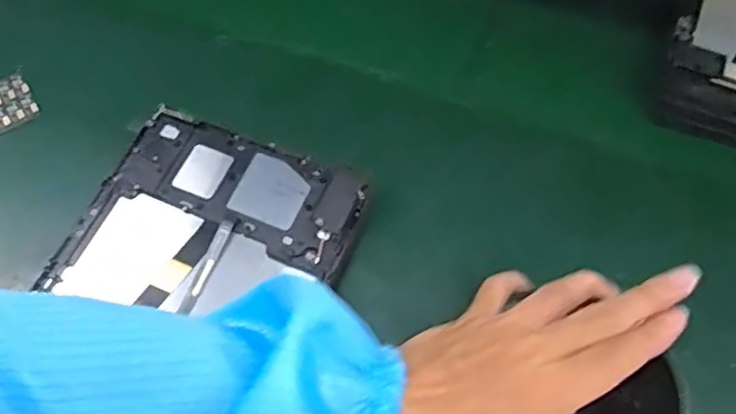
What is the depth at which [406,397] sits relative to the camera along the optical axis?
293 mm

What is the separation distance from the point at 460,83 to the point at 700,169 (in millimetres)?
161

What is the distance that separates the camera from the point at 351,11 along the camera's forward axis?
1.564 feet

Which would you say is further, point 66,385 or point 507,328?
point 507,328

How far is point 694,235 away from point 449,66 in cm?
19.0

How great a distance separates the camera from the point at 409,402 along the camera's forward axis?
0.958ft

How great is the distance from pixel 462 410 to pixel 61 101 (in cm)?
33.7

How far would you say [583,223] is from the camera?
39.5 centimetres

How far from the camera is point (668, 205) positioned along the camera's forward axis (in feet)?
1.307

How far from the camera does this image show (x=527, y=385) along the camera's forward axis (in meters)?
0.284

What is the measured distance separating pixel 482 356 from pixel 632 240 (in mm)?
148

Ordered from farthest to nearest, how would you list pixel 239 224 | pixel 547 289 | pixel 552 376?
1. pixel 239 224
2. pixel 547 289
3. pixel 552 376

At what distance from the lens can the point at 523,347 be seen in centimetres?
29.3

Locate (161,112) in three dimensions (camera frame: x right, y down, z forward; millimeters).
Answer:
(-130, -59, 393)

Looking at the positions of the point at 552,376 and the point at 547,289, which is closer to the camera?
the point at 552,376

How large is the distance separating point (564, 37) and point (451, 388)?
28.3 cm

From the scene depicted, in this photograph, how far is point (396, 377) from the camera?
295 millimetres

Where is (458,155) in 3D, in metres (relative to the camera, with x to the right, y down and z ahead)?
(0.059, -0.034, 0.419)

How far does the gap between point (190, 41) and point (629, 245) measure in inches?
12.75

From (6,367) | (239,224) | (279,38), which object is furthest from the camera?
(279,38)

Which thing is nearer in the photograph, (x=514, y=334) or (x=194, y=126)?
(x=514, y=334)

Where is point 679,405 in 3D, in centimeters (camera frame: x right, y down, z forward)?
(14.3, 9.1, 30.3)

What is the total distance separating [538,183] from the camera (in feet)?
1.339
